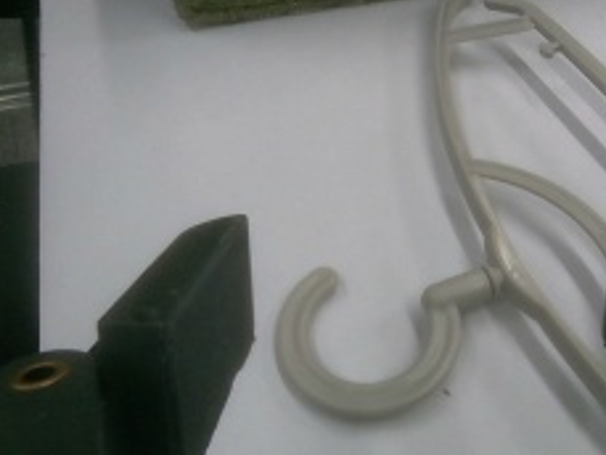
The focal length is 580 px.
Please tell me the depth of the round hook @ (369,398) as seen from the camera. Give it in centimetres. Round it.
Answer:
19 cm
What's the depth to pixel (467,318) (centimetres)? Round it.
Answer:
21 cm
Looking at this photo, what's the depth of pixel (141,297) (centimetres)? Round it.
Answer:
8 cm
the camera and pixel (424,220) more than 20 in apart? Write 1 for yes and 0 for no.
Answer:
0
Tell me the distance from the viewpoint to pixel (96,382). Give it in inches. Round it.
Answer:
3 in
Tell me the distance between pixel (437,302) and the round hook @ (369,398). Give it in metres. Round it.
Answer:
0.04 m
